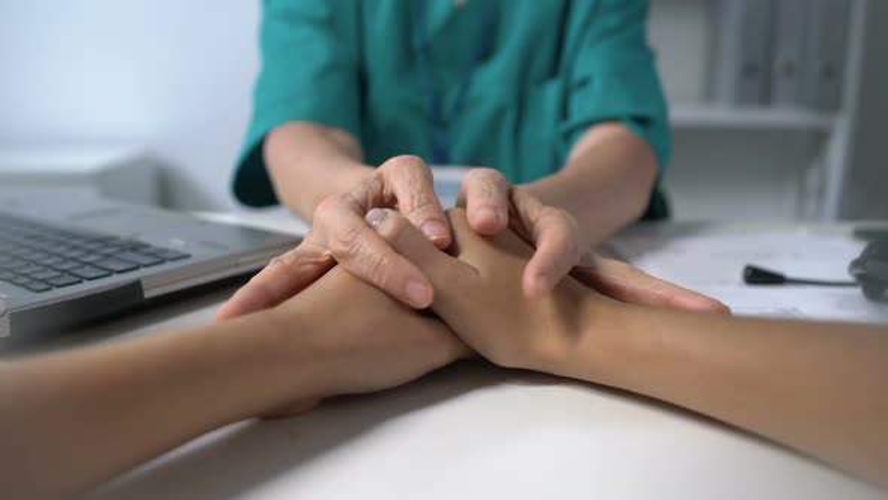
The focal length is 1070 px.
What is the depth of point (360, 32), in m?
1.093
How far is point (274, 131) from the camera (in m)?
1.015
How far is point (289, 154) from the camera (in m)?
0.983
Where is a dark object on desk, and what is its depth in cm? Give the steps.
Pixel: (783, 279)
Edges: (744, 274), (857, 285)
Size in the image = √((857 - 744)² + (285 - 274)²) = 114 px
Actual size ≈ 8.0 cm
Depth = focal length · actual size / size in the image = 1070 · 8.0 / 114 = 75.1 cm
